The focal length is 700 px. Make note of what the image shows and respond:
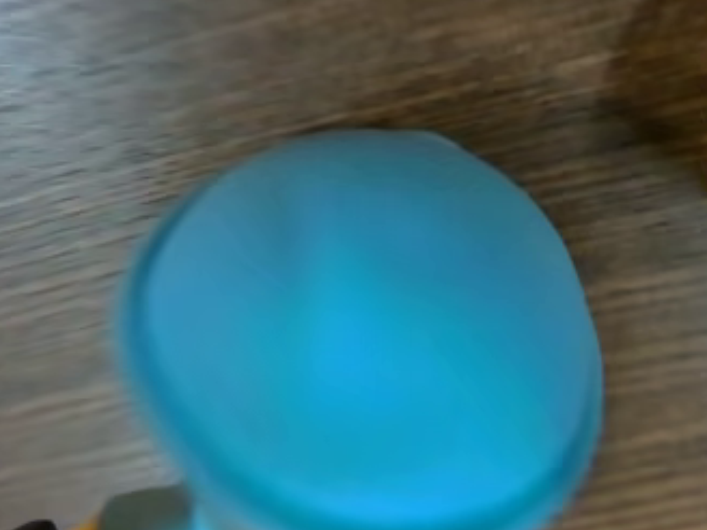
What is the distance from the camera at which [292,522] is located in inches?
2.41

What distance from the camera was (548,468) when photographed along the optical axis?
6.6cm

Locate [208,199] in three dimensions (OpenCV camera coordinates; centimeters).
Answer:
(-1.4, -0.6, 7.1)

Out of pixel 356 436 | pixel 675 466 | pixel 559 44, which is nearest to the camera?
pixel 356 436

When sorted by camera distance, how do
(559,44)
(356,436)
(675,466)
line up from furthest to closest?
(675,466) → (559,44) → (356,436)

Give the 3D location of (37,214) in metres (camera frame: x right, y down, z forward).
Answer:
(-0.047, -0.007, 0.109)

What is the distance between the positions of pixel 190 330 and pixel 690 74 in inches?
2.78

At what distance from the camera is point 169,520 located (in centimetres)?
9.7

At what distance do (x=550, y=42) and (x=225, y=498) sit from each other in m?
0.07

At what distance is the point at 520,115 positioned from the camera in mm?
94

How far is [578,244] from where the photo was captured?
0.330 feet

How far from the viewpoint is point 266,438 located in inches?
2.39

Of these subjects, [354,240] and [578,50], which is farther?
[578,50]

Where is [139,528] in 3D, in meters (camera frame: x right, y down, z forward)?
(-0.029, 0.036, 0.097)

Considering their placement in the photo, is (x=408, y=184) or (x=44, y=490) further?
(x=44, y=490)

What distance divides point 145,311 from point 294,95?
0.137ft

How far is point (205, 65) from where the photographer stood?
96mm

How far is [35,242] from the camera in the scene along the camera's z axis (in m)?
0.11

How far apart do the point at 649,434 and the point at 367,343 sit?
0.08m

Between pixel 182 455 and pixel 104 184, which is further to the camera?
pixel 104 184

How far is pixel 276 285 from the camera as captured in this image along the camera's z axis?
62 millimetres
